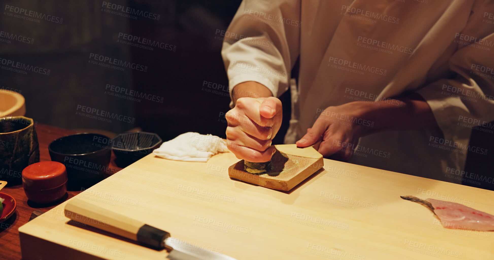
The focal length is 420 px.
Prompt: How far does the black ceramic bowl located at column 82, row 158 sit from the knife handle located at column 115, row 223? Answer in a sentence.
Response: The knife handle located at column 115, row 223 and the black ceramic bowl located at column 82, row 158 sit about 17.4cm from each other.

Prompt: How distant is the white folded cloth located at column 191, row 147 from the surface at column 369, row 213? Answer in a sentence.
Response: The Euclidean distance from the surface at column 369, row 213 to the white folded cloth located at column 191, row 147 measures 32.6cm.

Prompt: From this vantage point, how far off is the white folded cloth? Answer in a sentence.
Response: From the viewpoint of this photo, the white folded cloth is 76.3cm away.

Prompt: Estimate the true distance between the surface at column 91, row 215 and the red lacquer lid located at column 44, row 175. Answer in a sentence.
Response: The estimated distance from the red lacquer lid located at column 44, row 175 to the surface at column 91, row 215 is 13.5cm.

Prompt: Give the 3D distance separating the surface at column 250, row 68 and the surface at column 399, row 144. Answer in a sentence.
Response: The distance of the surface at column 250, row 68 from the surface at column 399, row 144 is about 37.9cm.

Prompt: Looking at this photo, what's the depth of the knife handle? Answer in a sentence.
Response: The camera's distance to the knife handle comes out to 54.5cm.

